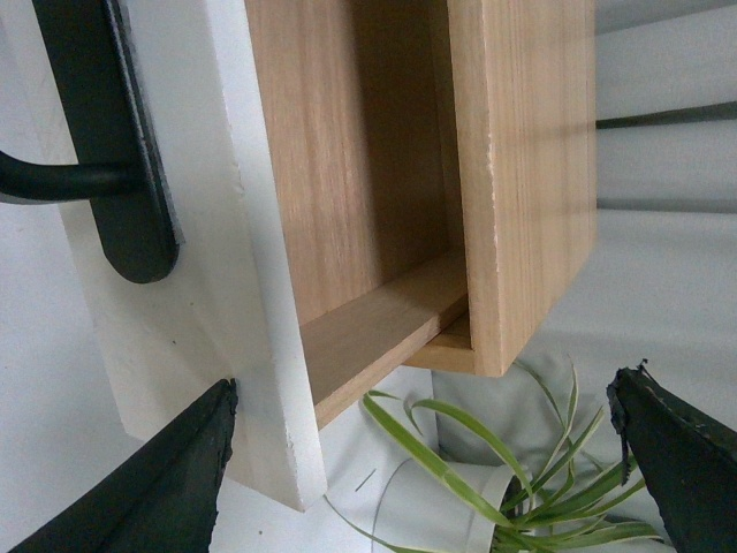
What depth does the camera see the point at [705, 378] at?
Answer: 15.5in.
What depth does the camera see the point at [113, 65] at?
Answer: 3.3in.
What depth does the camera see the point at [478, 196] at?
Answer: 6.0in.
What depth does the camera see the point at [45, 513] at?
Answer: 9.1in.
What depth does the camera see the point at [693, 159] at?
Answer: 13.7in.
